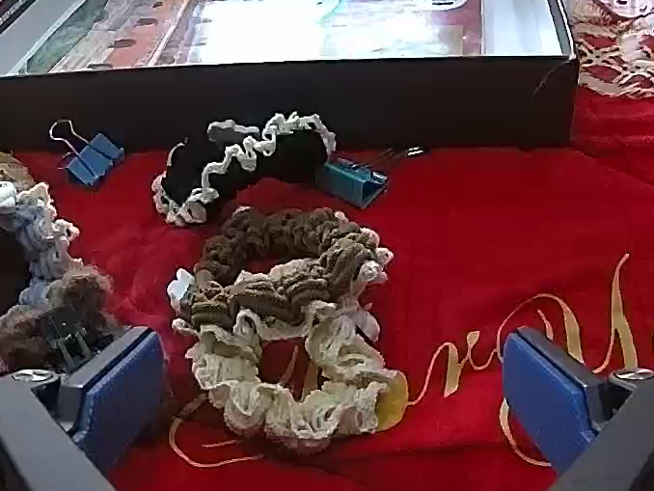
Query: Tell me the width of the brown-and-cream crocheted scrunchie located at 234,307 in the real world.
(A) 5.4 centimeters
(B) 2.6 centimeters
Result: (A) 5.4 centimeters
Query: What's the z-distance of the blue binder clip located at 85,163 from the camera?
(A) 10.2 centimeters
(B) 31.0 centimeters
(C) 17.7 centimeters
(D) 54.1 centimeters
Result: (B) 31.0 centimeters
